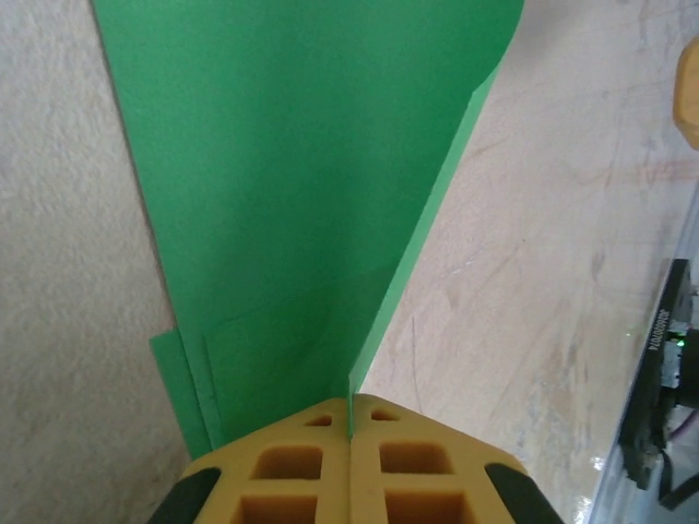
Measured from the camera, the closer of point 644,258 and point 596,443 is point 596,443.
Of point 678,197 and point 155,499, the one with the larger depth is point 678,197.
The range from the camera to point 502,348 is 16.7 cm.
In this image, the depth of point 30,165 is roughly 6.2 cm.
By my estimate, point 24,48 is 6.1 cm from the camera.
